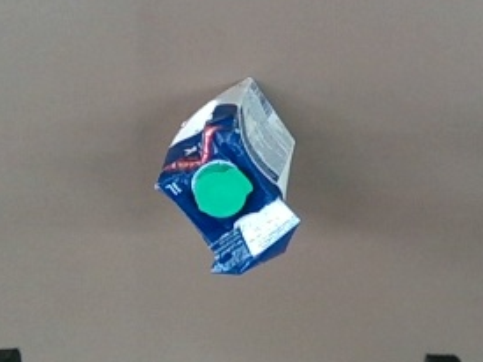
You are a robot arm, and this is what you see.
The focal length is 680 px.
> How far off is the green cap from whoever took this picture? Answer in inches. A rough figure will do. Return JSON.
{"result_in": 15}
> Test: the green cap width greater than 0.6 inches? Return JSON.
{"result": true}
